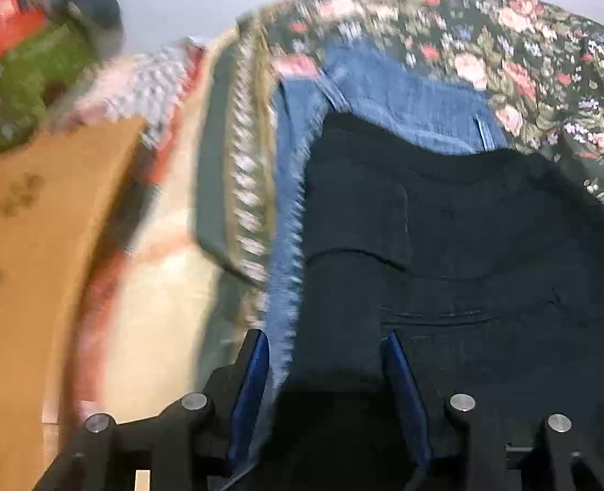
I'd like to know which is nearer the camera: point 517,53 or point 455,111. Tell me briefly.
The closer one is point 455,111.
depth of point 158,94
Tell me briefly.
The camera is 44.6 cm from point 158,94.
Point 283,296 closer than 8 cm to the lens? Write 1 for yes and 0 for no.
0
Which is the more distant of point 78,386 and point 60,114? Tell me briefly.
The more distant is point 60,114.
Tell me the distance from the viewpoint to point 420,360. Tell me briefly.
The depth is 8.7 cm.
